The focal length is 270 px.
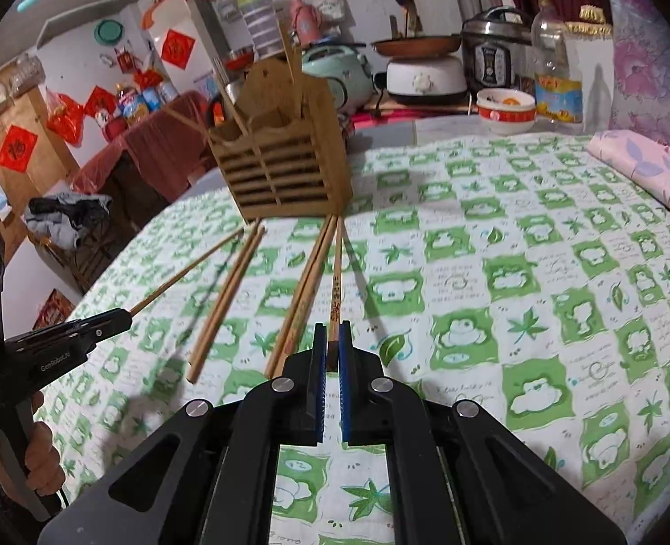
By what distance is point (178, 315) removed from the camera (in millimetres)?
248

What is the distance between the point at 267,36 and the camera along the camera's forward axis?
134.9 cm

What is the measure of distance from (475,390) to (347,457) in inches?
3.14

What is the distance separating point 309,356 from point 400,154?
0.363 metres

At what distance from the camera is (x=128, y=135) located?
42.10 inches

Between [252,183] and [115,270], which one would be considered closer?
[252,183]

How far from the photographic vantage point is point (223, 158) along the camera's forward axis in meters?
0.294

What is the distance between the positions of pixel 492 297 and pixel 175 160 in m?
1.884

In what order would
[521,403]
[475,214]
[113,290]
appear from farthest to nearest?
[113,290]
[475,214]
[521,403]

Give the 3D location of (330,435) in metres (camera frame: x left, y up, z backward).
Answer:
(0.003, -0.093, -0.137)

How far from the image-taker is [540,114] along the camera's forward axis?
36.1 cm

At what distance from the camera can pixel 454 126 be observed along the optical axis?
0.455m

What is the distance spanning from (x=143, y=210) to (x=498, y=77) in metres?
2.492

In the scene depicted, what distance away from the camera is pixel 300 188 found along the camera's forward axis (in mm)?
293

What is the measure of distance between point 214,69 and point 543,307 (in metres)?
2.433

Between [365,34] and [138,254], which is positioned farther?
[365,34]

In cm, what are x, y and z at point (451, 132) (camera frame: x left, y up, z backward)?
(-21.3, 25.4, -42.3)

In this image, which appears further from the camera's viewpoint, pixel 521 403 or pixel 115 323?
pixel 115 323

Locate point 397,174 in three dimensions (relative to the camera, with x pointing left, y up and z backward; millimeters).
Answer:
(-82, 127, -336)

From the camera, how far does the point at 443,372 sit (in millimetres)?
146

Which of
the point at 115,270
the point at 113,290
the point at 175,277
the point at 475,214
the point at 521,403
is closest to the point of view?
the point at 521,403

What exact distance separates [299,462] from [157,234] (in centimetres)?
48.4

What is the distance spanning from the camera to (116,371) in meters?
0.206
